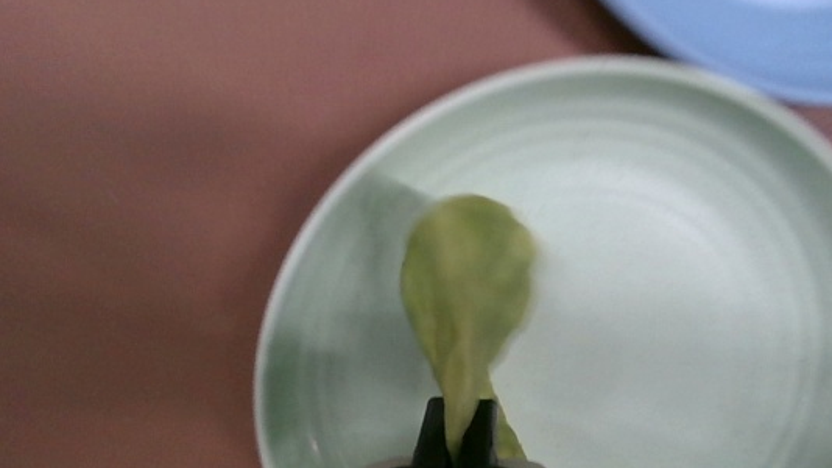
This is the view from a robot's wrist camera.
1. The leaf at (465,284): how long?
66 millimeters.
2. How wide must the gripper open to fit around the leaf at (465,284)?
29 millimeters.
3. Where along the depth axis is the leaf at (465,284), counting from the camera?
154 millimeters.
